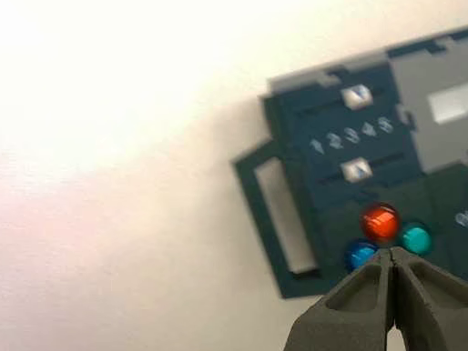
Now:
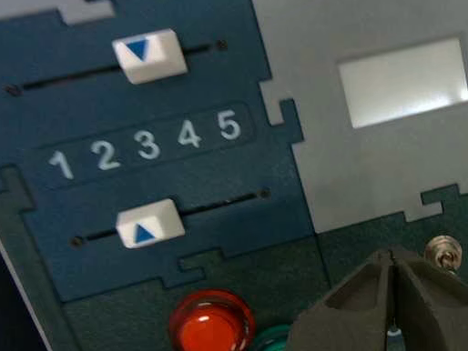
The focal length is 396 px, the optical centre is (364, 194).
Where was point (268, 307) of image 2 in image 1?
[404, 211]
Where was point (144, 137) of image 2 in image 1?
[347, 130]
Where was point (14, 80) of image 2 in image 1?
[300, 110]
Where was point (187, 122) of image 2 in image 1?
[365, 122]
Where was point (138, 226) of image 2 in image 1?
[358, 167]
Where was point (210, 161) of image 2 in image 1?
[378, 141]
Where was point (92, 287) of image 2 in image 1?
[328, 203]
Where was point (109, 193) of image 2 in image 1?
[336, 157]
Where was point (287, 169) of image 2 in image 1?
[410, 143]
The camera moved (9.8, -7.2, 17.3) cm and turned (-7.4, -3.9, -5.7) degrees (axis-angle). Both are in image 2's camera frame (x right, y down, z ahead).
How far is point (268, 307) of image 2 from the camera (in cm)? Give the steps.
In image 1: (404, 211)
Lens distortion: small
With the camera's turn undone = (404, 211) rotated by (7.4, 3.9, 5.7) degrees = (432, 165)
Parallax in x = 432 - 268 = 164 px
Pixels from centre = 432 - 364 = 68 px
Depth = (focal length * move right - pixels from centre * move ahead) / parallax = (396 * 9.8 - 68 * 17.3) / 164 = (3880.8 - 1176.4) / 164 = 2704.4 / 164 = 16.5 cm
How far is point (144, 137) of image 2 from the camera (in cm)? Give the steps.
In image 1: (347, 130)
Lens distortion: small
With the camera's turn undone = (347, 130) rotated by (7.4, 3.9, 5.7) degrees = (383, 76)
Parallax in x = 383 - 144 = 239 px
Pixels from centre = 383 - 364 = 19 px
Depth = (focal length * move right - pixels from centre * move ahead) / parallax = (396 * 9.8 - 19 * 17.3) / 239 = (3880.8 - 328.7) / 239 = 3552.1 / 239 = 14.9 cm
